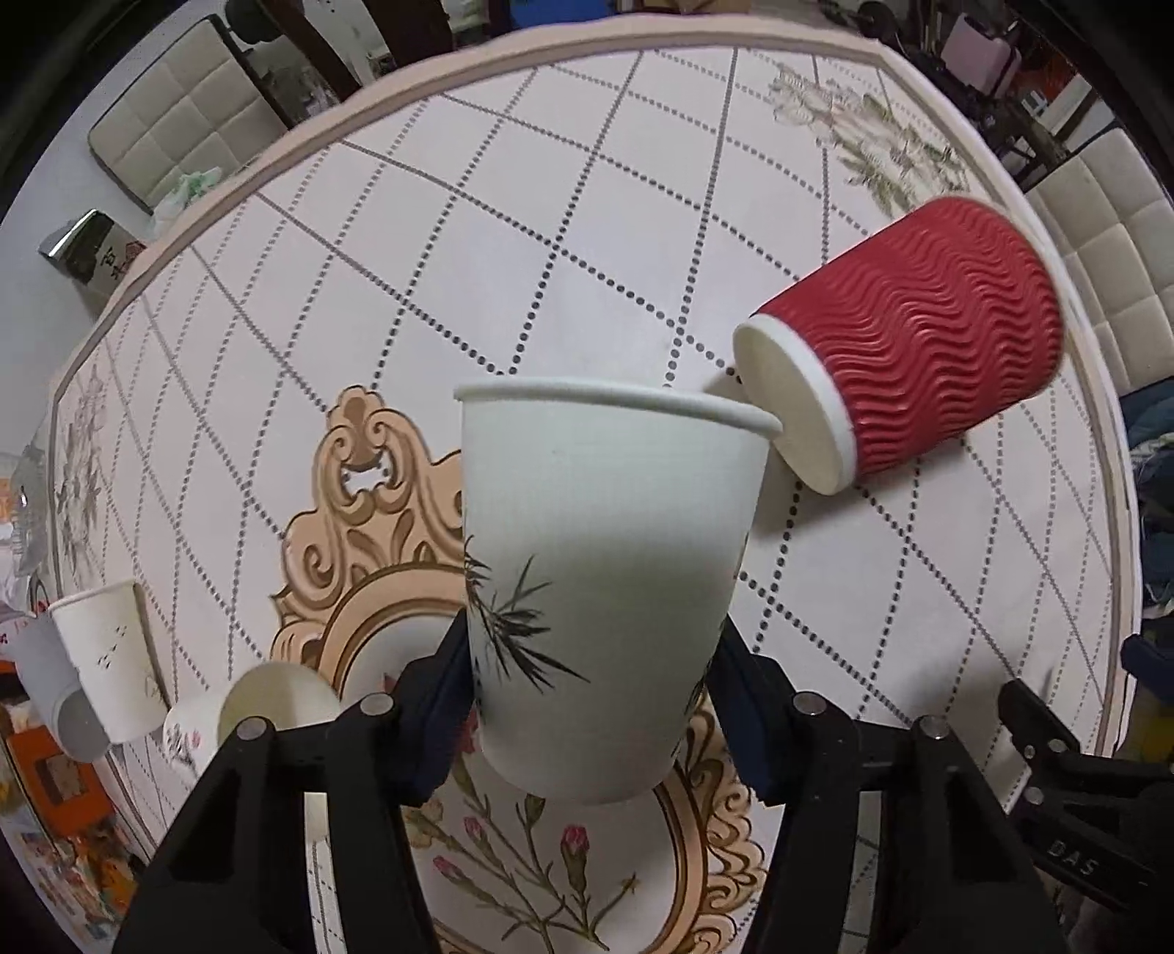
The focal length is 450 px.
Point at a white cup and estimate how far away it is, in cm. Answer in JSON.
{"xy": [609, 501], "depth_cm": 7.2}
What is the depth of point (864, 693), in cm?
15.2
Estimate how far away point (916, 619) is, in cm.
15.3
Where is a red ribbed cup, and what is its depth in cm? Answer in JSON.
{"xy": [935, 323], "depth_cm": 9.0}
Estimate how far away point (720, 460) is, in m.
0.07
